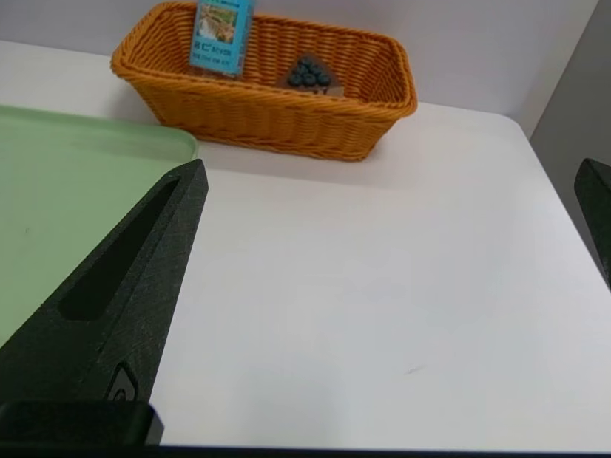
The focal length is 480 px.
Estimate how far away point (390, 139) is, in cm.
57.5
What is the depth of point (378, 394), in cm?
32.6
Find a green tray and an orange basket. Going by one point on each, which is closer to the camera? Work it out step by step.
Green tray: pixel (7, 183), depth ≈ 40.9 cm
Orange basket: pixel (246, 113), depth ≈ 46.6 cm
Depths: 40.9 < 46.6
Closer to the camera: green tray
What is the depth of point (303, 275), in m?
0.39
